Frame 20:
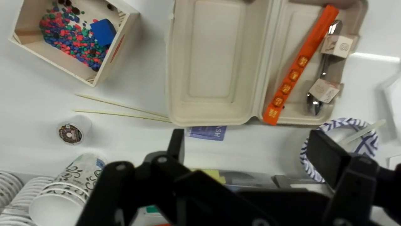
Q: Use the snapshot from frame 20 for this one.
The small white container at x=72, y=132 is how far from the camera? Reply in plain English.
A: The depth is 41.2 cm.
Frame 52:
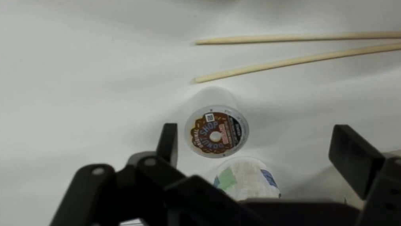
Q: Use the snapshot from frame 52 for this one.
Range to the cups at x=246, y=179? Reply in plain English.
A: Close to 26.2 cm.
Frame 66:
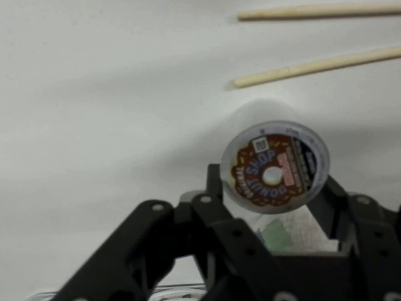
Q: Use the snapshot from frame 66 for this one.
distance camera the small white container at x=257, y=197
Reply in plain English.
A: 14.4 cm or so.
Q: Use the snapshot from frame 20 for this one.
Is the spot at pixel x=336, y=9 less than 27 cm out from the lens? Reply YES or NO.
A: NO
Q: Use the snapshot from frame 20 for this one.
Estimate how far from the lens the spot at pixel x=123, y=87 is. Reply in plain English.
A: About 42.9 cm from the camera.
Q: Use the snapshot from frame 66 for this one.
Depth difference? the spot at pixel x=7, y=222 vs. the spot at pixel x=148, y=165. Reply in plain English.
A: By about 3.4 cm.
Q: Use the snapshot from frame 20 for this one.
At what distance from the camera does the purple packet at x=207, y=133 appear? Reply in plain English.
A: Maybe 47.1 cm.
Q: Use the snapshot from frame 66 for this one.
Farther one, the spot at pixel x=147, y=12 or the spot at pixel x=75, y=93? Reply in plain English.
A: The spot at pixel x=75, y=93 sits farther back.
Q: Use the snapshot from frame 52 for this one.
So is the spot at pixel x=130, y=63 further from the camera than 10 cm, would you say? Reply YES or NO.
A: YES
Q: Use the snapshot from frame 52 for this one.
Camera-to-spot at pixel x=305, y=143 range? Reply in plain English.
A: The spot at pixel x=305, y=143 sits about 28.6 cm away.
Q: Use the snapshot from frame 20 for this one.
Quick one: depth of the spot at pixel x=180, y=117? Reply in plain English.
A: 40.0 cm from the camera.
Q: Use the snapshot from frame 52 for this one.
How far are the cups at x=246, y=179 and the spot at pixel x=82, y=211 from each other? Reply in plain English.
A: Approximately 19.2 cm.
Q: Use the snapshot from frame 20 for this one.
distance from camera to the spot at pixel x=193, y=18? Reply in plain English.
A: 37.4 cm from the camera.
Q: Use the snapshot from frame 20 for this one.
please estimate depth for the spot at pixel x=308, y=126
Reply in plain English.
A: About 47.5 cm.
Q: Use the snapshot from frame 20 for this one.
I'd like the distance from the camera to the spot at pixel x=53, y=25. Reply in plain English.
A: Around 38.0 cm.
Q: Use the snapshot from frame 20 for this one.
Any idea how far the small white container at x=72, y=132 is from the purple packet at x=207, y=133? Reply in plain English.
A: Close to 25.0 cm.
